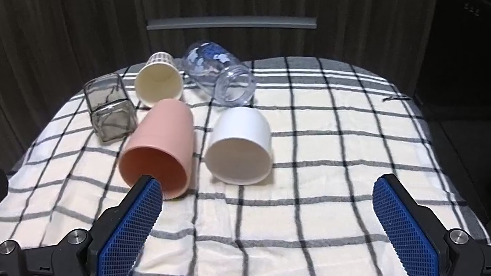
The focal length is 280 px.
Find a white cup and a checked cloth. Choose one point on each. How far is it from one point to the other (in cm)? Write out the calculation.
White cup: at (240, 146), depth ≈ 26.3 cm
Checked cloth: at (286, 265), depth ≈ 21.3 cm
Difference across the image ≈ 10.7 cm
Depth difference = 26.3 − 21.3 = 5.0 cm
Total distance = √(difference across the image² + depth difference²) = √(10.7² + 5.0²) = 11.8 cm
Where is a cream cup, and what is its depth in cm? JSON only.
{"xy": [158, 78], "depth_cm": 38.3}
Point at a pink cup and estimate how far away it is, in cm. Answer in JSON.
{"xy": [162, 146], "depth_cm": 23.9}
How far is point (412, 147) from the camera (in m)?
0.33
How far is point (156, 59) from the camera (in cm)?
39.4
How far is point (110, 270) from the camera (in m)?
0.06
